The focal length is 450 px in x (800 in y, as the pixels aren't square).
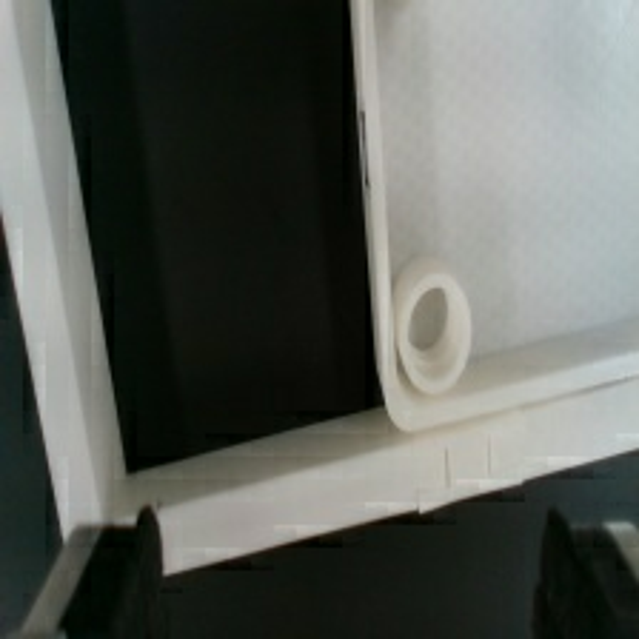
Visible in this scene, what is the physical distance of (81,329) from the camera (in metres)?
0.215

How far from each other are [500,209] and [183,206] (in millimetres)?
159

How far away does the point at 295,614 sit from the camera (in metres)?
0.260

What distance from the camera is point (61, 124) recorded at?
0.695 feet

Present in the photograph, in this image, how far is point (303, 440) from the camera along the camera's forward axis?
0.237m

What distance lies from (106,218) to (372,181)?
0.436 feet

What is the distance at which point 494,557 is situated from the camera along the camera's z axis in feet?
0.843

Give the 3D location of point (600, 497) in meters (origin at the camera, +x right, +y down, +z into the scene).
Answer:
(0.154, 0.058, 0.253)

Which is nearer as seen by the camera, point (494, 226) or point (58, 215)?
point (58, 215)

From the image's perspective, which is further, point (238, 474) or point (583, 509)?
point (583, 509)

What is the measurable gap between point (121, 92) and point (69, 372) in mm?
78

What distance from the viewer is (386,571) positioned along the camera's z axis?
257 millimetres

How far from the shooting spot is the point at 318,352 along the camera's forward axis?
0.783 ft

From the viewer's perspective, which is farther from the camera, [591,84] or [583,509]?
[583,509]

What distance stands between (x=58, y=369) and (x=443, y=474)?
0.597 ft

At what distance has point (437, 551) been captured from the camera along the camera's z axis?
0.256 meters

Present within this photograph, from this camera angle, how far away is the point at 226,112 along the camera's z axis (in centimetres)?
22.0

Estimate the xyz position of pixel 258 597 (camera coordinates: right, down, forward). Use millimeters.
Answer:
(-38, 91, 258)

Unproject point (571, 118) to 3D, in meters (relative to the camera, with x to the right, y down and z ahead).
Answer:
(0.121, -0.054, 0.221)

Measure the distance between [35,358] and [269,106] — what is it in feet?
0.409

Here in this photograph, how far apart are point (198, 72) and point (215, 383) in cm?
8.9
